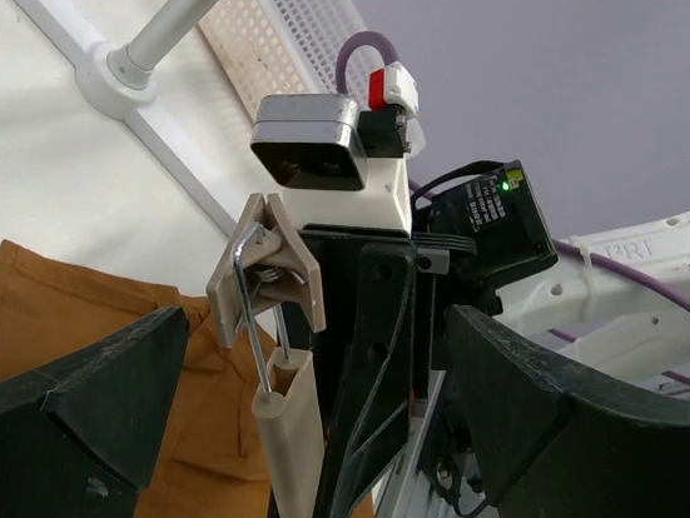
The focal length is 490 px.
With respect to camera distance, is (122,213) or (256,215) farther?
(122,213)

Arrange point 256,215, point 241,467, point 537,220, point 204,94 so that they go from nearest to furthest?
point 256,215
point 537,220
point 241,467
point 204,94

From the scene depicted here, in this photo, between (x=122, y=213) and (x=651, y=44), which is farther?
(x=651, y=44)

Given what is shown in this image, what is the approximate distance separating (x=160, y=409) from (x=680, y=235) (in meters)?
0.336

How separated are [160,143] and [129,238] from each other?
0.093 m

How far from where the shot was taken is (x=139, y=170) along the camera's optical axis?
0.393 m

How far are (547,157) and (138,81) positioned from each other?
0.580 m

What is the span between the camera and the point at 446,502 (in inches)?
21.56

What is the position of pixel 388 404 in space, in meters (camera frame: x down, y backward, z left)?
(0.062, -0.210, -0.019)

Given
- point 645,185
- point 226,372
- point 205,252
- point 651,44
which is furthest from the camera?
point 645,185

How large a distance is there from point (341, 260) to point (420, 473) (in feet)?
1.316

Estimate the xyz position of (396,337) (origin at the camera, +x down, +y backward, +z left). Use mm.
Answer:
(32, -202, -21)

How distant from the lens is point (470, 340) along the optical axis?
12.8 centimetres

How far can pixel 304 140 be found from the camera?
18.9 centimetres

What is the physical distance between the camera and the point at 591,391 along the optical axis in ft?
0.264

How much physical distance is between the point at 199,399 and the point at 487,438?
0.903 ft

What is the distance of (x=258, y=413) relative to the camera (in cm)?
14.0

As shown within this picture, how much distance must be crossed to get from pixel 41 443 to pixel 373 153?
6.40 inches

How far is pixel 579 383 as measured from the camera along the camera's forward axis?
3.32 inches

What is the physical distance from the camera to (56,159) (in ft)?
1.103

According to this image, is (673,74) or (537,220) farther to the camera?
(673,74)

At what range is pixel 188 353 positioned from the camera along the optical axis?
0.355 metres

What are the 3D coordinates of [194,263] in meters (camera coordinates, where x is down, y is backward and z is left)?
(0.004, -0.400, 0.124)
